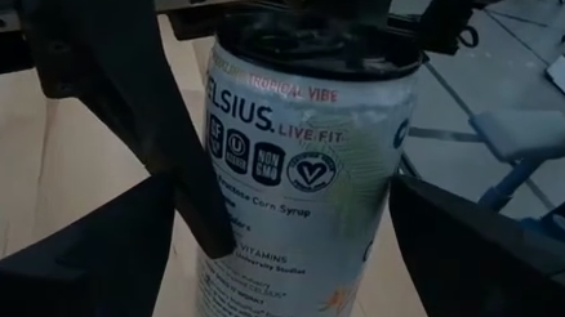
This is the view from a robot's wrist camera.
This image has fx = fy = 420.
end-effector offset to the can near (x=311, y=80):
right: 2 millimetres, up: 32 millimetres and back: 5 millimetres
